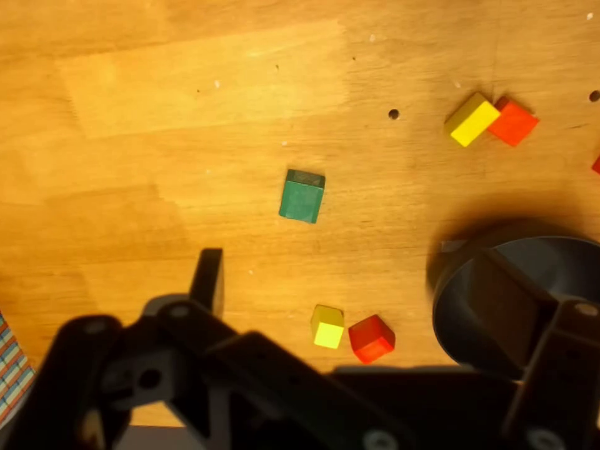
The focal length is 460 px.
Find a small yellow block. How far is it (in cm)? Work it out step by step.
Pixel: (476, 114)
Endpoints: (459, 108), (482, 131)
Span in the image = sqrt((482 - 459)**2 + (131 - 108)**2) = 33 px
Physical span ~ 2.7 cm
Depth = focal length * physical span / span in the image = 460 * 2.7 / 33 = 37.6 cm
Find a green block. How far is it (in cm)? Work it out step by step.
Pixel: (304, 186)
Endpoints: (297, 219), (307, 172)
Span in the image = sqrt((307 - 297)**2 + (219 - 172)**2) = 48 px
Physical span ~ 4.6 cm
Depth = focal length * physical span / span in the image = 460 * 4.6 / 48 = 44.1 cm
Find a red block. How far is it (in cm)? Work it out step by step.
Pixel: (370, 333)
Endpoints: (352, 349), (389, 328)
Span in the image = sqrt((389 - 352)**2 + (349 - 328)**2) = 43 px
Physical span ~ 4.7 cm
Depth = focal length * physical span / span in the image = 460 * 4.7 / 43 = 50.3 cm
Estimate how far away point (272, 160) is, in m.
0.448
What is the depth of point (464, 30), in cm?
36.6
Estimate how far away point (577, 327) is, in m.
0.107
